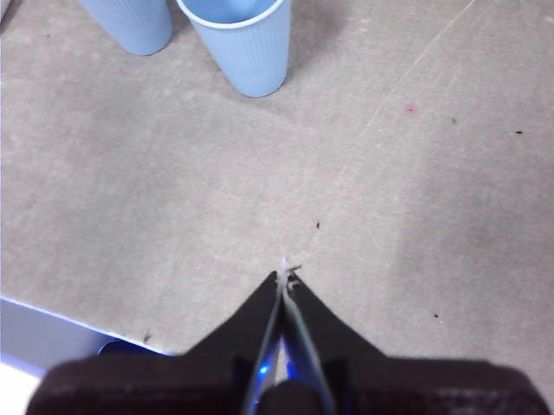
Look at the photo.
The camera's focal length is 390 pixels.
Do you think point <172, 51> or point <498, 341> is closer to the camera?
point <498, 341>
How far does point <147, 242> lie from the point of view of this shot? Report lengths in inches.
13.2
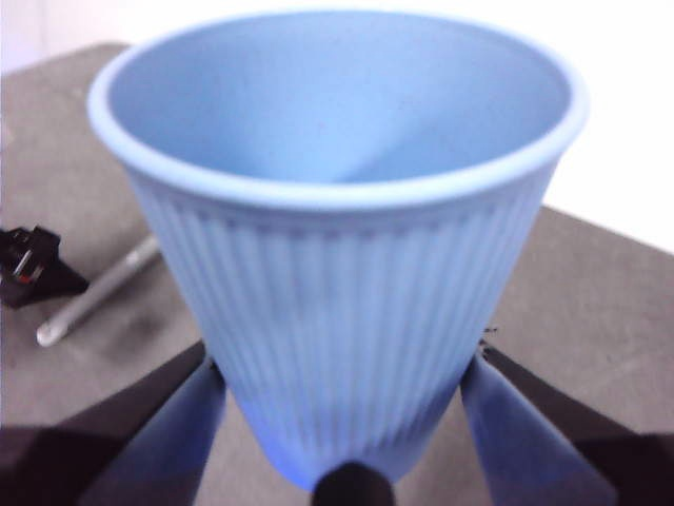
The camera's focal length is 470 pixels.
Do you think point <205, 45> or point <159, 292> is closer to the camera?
point <205, 45>
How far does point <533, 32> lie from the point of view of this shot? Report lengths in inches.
25.7
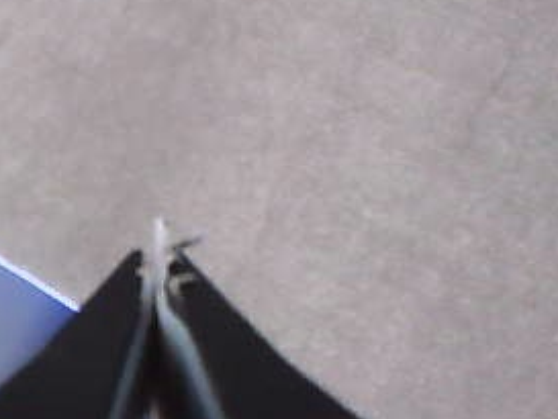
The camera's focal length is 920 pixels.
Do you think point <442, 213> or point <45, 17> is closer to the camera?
point <442, 213>
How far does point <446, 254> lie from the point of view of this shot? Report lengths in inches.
13.1
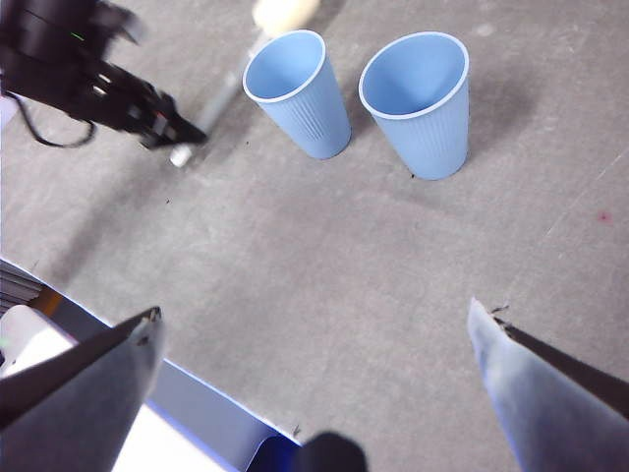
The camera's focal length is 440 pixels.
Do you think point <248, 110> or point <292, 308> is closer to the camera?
point <292, 308>
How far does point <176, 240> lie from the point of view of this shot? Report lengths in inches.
20.1
